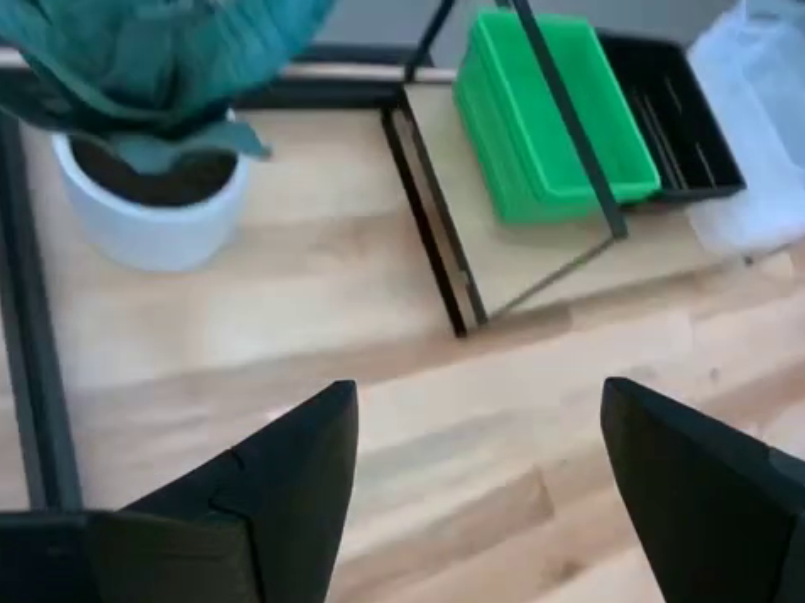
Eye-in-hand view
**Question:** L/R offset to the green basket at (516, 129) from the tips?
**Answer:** right 47 millimetres

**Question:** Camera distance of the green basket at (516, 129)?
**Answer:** around 365 millimetres

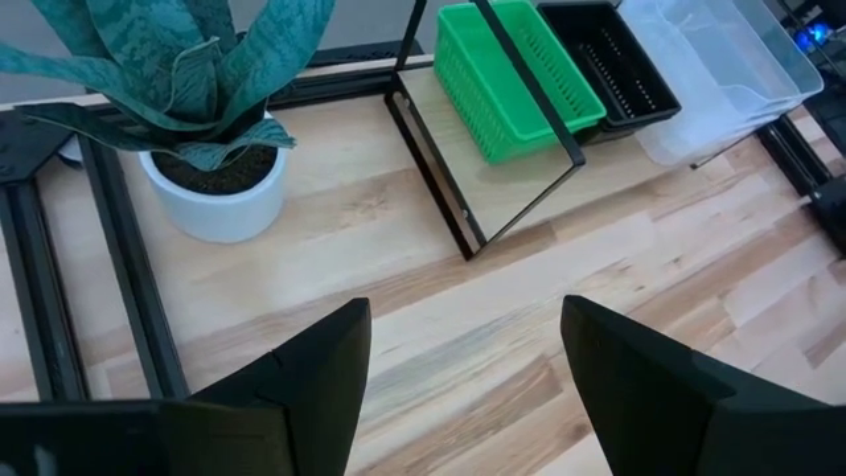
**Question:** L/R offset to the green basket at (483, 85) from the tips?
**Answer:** right 37 millimetres

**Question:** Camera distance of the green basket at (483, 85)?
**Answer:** around 370 millimetres

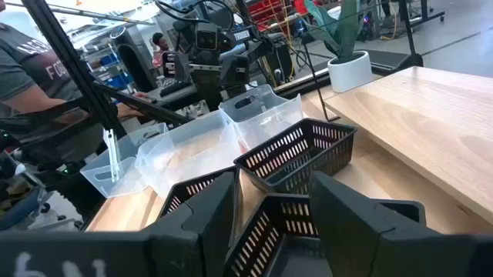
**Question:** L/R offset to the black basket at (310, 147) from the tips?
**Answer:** right 99 millimetres

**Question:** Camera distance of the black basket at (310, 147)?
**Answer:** around 440 millimetres

